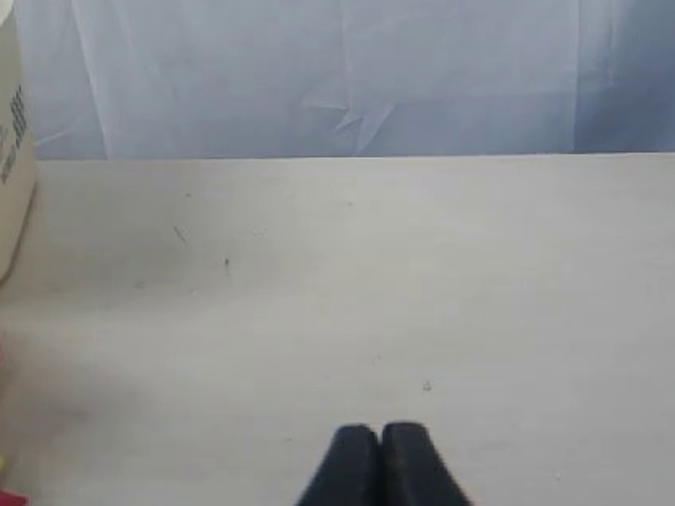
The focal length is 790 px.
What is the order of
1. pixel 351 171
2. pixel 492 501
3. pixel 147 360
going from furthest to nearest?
pixel 351 171 → pixel 147 360 → pixel 492 501

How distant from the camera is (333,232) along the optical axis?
56.5 centimetres

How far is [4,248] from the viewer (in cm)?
53.8

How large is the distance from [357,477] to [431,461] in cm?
1.0

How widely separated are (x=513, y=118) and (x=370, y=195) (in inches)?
9.53

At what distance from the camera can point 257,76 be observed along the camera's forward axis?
77.3 centimetres

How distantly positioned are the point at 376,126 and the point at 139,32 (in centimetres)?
23.9

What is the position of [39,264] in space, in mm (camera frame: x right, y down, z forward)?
(-197, 8, 538)

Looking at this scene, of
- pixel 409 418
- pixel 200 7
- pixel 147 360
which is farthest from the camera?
pixel 200 7

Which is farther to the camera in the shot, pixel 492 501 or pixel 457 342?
pixel 457 342

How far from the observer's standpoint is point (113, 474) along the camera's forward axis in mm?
370

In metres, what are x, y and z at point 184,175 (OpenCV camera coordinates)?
(-0.124, -0.063, 0.655)

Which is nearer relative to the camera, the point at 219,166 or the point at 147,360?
the point at 147,360

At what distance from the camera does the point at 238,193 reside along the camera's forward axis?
0.62 m

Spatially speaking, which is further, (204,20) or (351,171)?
(204,20)

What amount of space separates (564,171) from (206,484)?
16.08 inches

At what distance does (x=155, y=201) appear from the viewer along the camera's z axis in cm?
61.4

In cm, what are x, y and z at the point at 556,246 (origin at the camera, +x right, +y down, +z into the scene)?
(15.1, -0.4, 53.9)

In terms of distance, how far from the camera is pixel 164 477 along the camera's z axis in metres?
0.37

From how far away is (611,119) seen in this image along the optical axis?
2.570 feet

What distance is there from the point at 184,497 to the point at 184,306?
15.5 centimetres

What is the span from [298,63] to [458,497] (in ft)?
2.32

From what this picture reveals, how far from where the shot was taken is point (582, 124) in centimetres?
78.4
